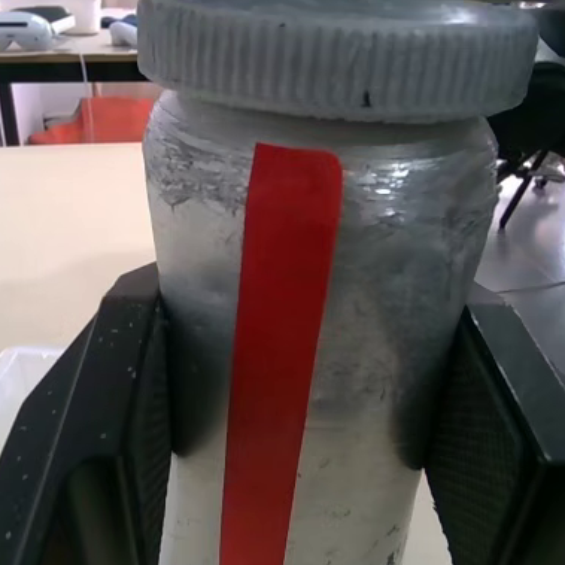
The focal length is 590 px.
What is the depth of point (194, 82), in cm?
6.3
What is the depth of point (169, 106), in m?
0.071
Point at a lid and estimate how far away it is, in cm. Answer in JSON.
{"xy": [319, 51], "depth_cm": 5.7}
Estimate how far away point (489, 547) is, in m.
0.065
